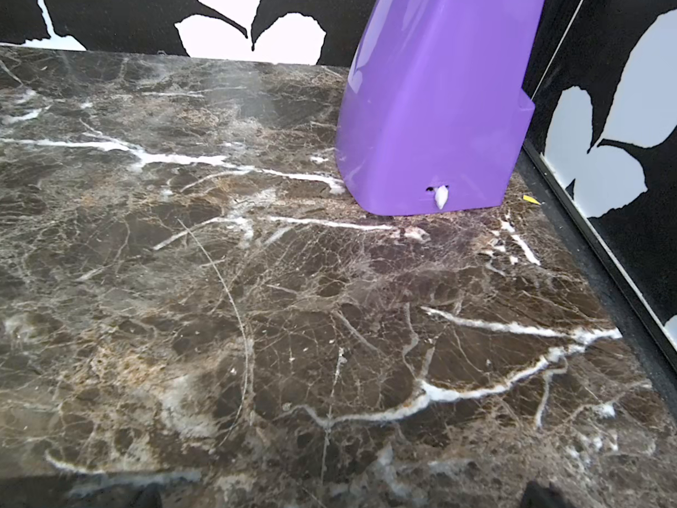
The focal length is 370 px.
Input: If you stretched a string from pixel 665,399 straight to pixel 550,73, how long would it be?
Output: 32.8 centimeters
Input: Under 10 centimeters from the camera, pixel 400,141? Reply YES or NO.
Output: NO
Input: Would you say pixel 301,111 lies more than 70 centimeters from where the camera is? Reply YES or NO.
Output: NO
